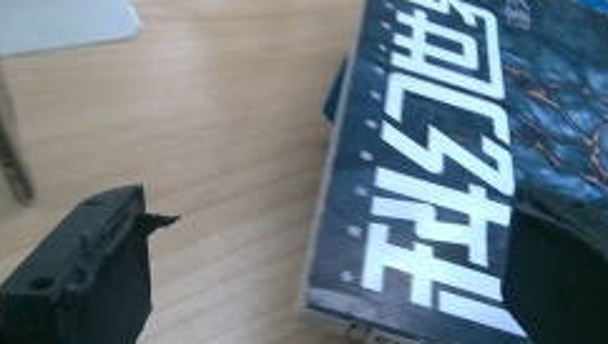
The spot at pixel (187, 312) has a depth from the camera of 16.4 cm.
In terms of distance to the camera, between the spot at pixel (420, 327) and the spot at pixel (249, 91) the larger belongs to the spot at pixel (249, 91).
Looking through the camera, the spot at pixel (295, 214) is about 19.9 cm away.
The estimated distance from the spot at pixel (420, 327) to the spot at pixel (184, 187) is 10.3 cm.
The spot at pixel (184, 187) is at a depth of 19.4 cm.
A string stretched from the spot at pixel (74, 202) to the spot at pixel (187, 312) would measure 5.4 cm.
